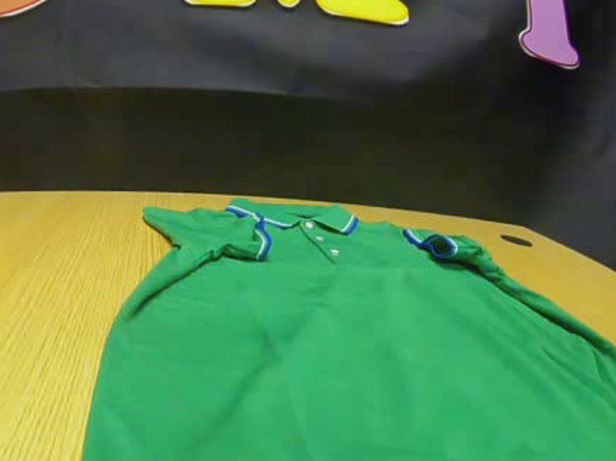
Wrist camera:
Operator: What distance separates pixel column 259, row 271 from the green polo shirt near column 375, row 411?
[1] 16.0 inches [2] 7.4 inches
Robot: 2
Operator: For this image, determine the depth of the green polo shirt near column 375, row 411.
[1] 8.9 inches [2] 18.2 inches [3] 37.1 inches
Robot: 1
Operator: Depth-wise, which is further back, pixel column 348, row 129 or pixel column 465, row 413?
[1] pixel column 465, row 413 [2] pixel column 348, row 129
Robot: 2
